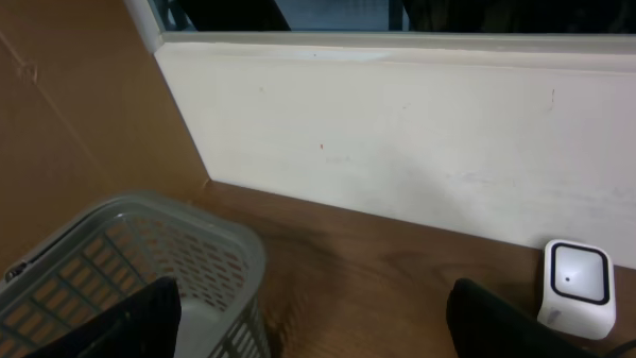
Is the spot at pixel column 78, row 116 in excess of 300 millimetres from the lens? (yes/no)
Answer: Yes
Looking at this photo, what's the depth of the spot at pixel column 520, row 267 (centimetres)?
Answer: 63.5 centimetres
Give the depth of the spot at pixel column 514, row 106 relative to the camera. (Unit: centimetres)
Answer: 49.6 centimetres
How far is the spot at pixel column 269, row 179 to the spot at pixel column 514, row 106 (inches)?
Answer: 21.0 inches
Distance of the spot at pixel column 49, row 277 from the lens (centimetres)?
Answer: 43.5 centimetres
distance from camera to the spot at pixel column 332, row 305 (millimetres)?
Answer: 626 millimetres
